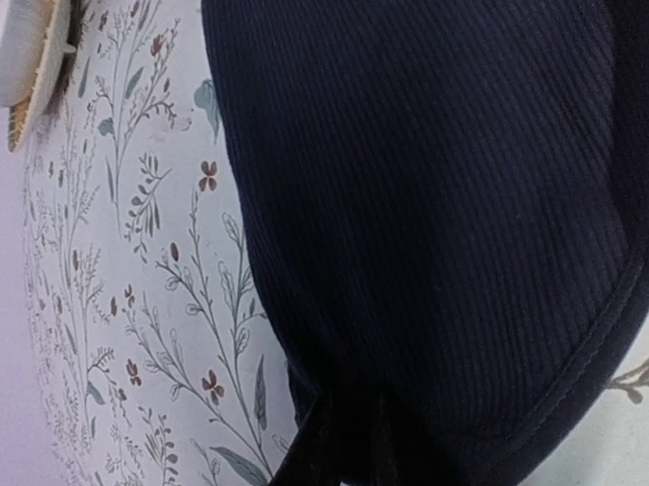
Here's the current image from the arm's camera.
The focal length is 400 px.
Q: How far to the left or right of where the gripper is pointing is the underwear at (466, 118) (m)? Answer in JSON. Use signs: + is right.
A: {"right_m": 0.024}
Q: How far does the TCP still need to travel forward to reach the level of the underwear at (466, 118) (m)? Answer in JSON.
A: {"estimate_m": 0.021}
